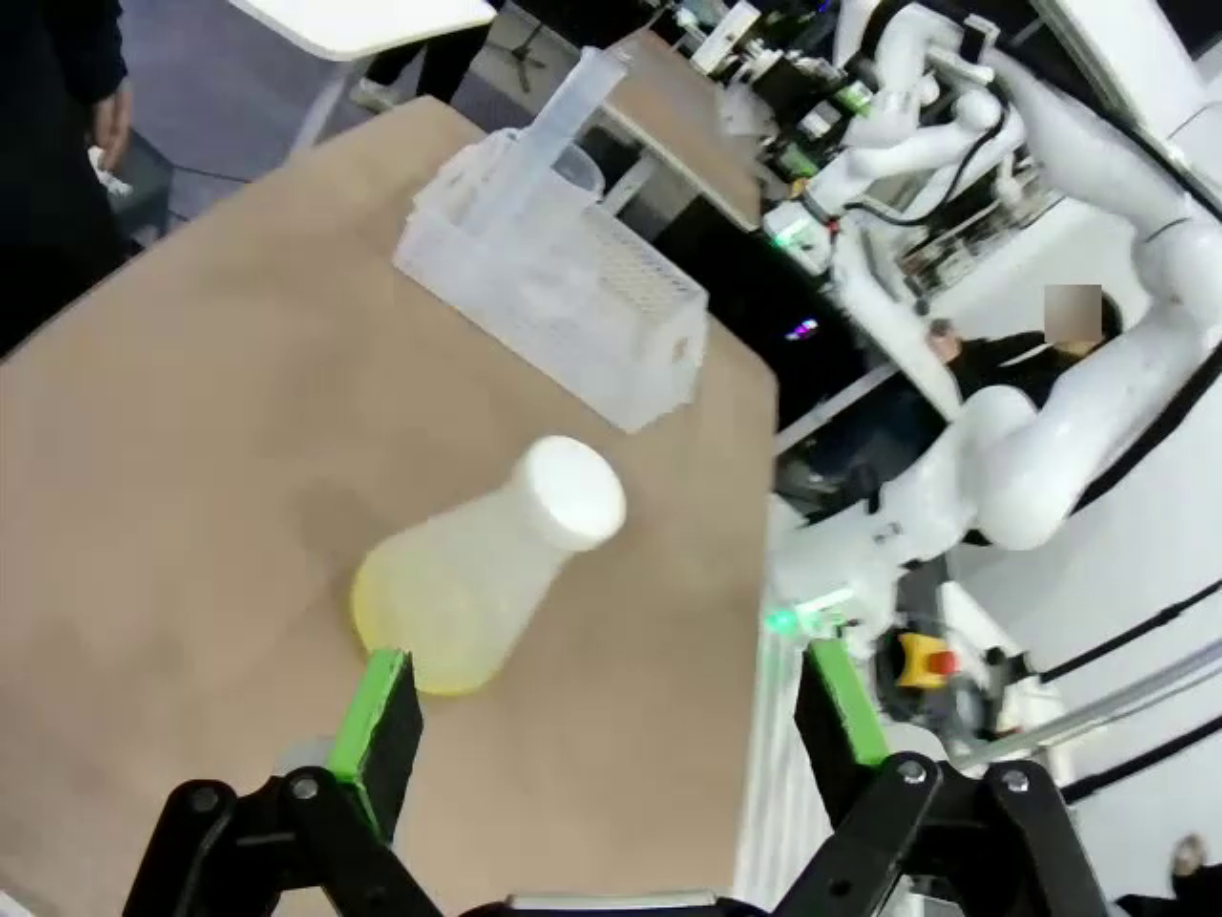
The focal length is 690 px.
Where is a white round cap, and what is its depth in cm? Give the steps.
Position in the image: (575, 491)
Opposite edges: (547, 438), (599, 542)
Span in the image = √((599 - 547)² + (542 - 438)²) = 116 px
Actual span ≈ 5.2 cm
Distance from the camera = focal length × actual span / span in the image = 690 × 5.2 / 116 = 30.9 cm
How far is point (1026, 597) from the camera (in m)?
2.495
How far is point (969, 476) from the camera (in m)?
0.721
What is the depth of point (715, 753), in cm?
49.5
